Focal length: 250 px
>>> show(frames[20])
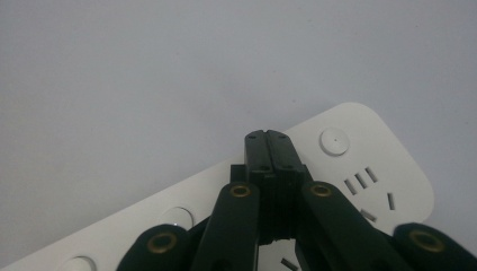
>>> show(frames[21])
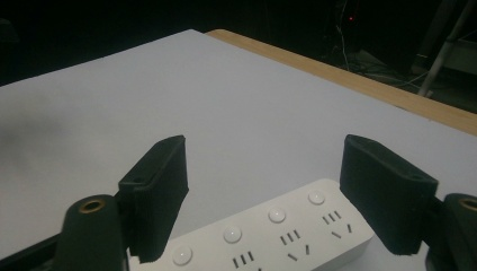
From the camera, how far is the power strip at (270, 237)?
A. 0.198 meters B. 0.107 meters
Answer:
A
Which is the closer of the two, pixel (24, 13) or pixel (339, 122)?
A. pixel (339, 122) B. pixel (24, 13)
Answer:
A
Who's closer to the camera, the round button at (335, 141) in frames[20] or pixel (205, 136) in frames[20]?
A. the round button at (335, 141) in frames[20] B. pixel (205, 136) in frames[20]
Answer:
A
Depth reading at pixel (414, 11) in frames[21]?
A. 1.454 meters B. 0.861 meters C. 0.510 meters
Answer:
A
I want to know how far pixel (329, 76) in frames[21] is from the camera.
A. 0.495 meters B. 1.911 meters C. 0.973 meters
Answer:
A
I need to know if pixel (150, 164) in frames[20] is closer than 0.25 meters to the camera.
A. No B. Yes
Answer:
B
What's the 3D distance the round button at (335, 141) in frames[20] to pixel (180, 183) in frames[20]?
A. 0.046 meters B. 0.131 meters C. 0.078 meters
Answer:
C
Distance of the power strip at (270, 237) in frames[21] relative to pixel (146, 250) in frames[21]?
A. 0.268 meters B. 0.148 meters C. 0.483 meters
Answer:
B
